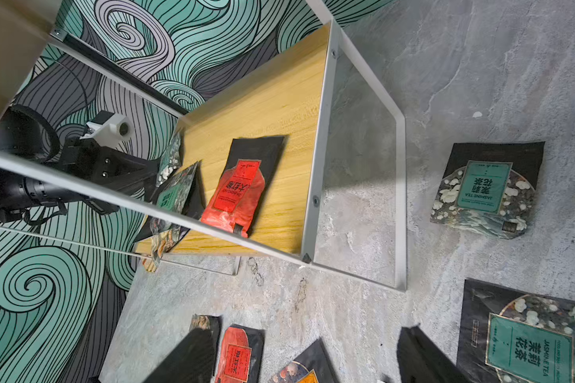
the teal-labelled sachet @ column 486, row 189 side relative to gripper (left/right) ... right
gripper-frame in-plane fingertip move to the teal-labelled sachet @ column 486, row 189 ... right 17.3 centimetres; down 2.3 centimetres
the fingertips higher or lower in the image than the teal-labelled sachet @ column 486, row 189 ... lower
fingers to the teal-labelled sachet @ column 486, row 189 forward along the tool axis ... 16.3 centimetres
